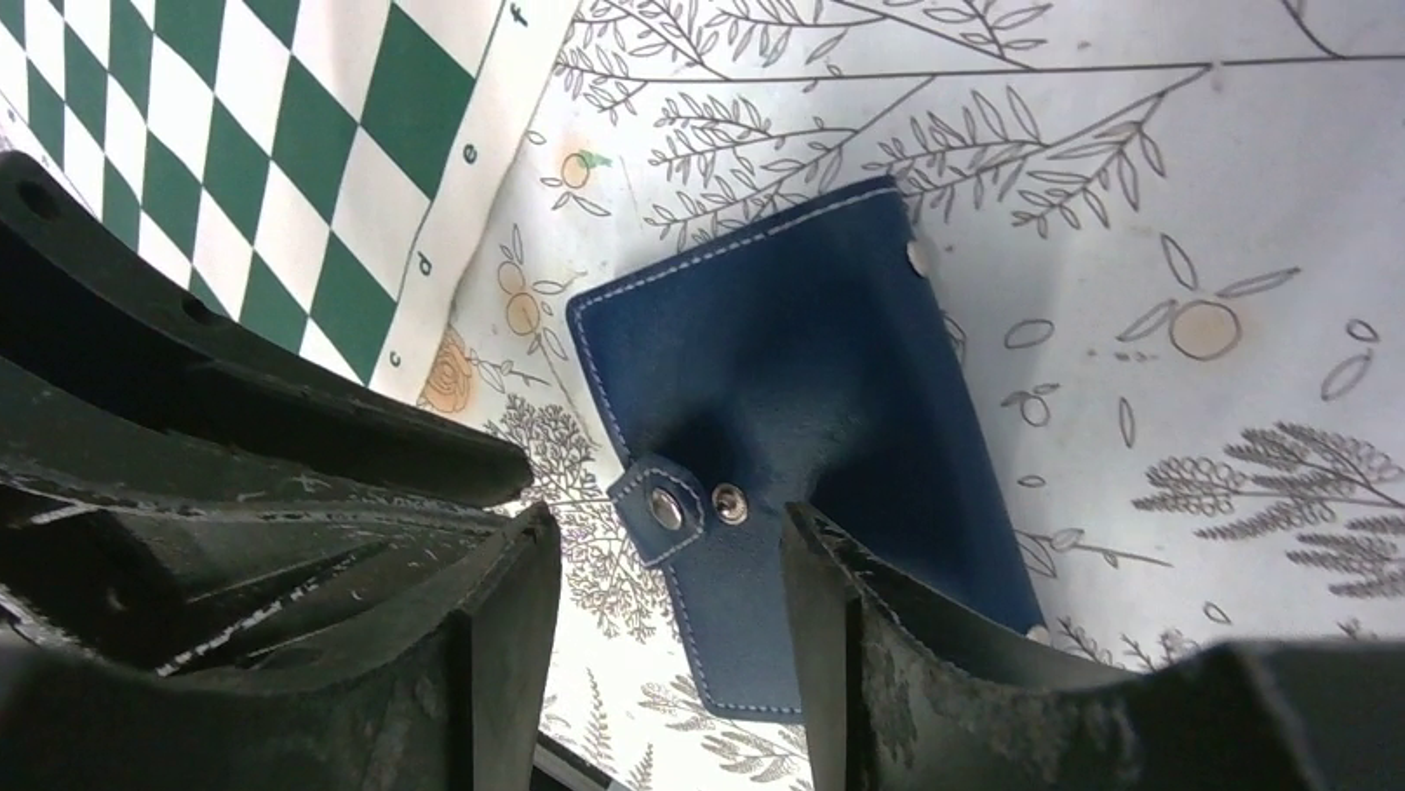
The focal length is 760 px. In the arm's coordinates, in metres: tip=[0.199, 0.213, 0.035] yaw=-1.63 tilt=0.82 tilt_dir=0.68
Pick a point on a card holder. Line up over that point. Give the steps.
Card holder: at (777, 382)
Where the gripper would land: (699, 502)
Gap right in the image ≈ 0.015 m
Gap up in the image ≈ 0.027 m
Image right, in the arm's axes = (cos(yaw), sin(yaw)) = (cos(-1.63), sin(-1.63)) = (-0.059, -0.998)
Image up, in the arm's axes = (-sin(yaw), cos(yaw)) = (0.998, -0.059)
Move = gap right × image right + gap up × image up = 0.015 × (-0.059, -0.998) + 0.027 × (0.998, -0.059) = (0.026, -0.017) m
New position = tip + move = (0.199, 0.213) + (0.026, -0.017) = (0.225, 0.196) m
Distance to move = √(0.026² + (-0.017)²) = 0.031 m
Lined up before the move (within 0.02 m)? 0.031 ≥ 0.02, so no
